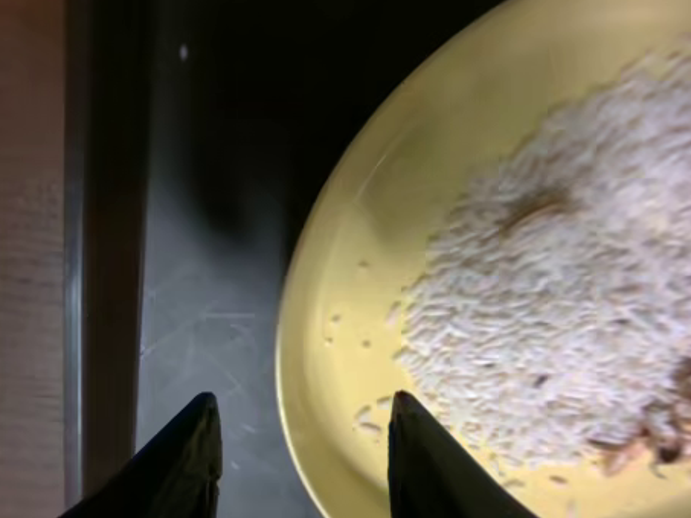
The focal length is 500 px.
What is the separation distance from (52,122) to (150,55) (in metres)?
0.029

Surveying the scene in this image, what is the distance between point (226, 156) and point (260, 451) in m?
0.090

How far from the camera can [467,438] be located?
0.420 feet

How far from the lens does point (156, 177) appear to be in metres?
0.119

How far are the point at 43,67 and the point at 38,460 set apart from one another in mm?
112

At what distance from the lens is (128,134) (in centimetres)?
11.5

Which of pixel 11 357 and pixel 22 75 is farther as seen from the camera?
pixel 11 357

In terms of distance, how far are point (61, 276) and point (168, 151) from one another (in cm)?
4.4

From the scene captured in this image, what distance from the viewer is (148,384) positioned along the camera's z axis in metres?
0.137

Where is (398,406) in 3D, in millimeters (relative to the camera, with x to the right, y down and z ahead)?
(9, 26, 90)

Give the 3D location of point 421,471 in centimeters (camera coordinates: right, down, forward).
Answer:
(1.1, 3.0, 7.2)

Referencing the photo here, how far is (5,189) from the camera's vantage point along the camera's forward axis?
114mm

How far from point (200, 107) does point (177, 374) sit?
0.241 feet

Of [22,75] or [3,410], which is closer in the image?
[22,75]

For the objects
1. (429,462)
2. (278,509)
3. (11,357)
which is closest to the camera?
(429,462)

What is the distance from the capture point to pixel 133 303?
12.9 cm

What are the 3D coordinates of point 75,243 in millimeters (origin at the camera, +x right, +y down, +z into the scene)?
(-69, -4, 121)

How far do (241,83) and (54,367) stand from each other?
9.3cm

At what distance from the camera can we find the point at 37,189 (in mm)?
115

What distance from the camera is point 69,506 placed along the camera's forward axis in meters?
0.145

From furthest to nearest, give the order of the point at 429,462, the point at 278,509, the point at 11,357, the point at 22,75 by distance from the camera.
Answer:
the point at 278,509
the point at 11,357
the point at 22,75
the point at 429,462

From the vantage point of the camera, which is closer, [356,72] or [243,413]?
[356,72]

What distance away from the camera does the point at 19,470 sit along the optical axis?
5.48 inches
